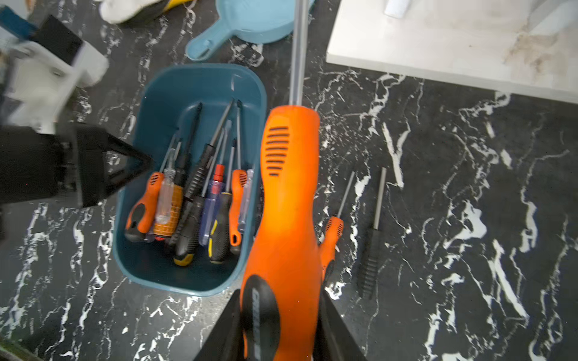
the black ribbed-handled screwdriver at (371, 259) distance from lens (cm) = 22.8
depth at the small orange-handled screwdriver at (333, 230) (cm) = 23.9
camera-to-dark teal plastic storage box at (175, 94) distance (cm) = 28.0
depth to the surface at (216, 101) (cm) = 30.7
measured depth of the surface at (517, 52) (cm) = 23.4
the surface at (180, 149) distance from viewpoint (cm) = 29.7
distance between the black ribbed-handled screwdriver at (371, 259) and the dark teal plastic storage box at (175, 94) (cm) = 32.0
